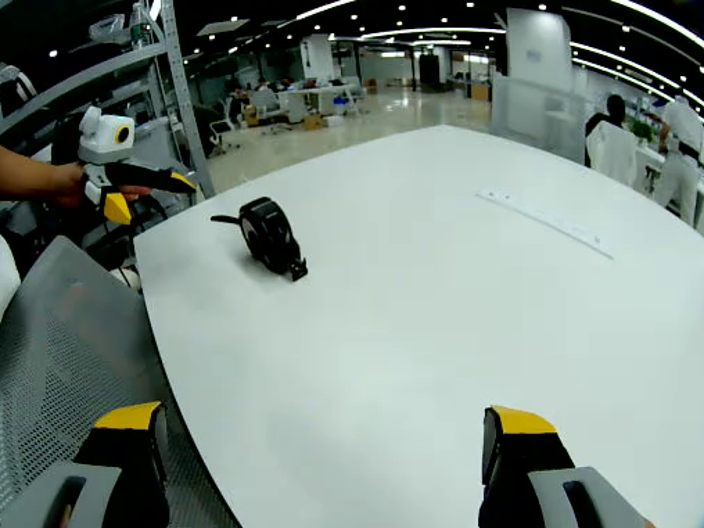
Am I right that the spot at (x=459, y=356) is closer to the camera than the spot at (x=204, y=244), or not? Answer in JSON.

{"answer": true}

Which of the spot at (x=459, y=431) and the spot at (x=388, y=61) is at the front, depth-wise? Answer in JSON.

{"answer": "spot at (x=459, y=431)"}

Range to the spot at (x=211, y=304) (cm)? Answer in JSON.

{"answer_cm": 32.1}

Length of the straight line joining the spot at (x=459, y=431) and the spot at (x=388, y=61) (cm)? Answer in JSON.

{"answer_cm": 650.6}

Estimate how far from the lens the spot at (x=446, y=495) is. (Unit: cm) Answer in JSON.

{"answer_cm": 15.2}

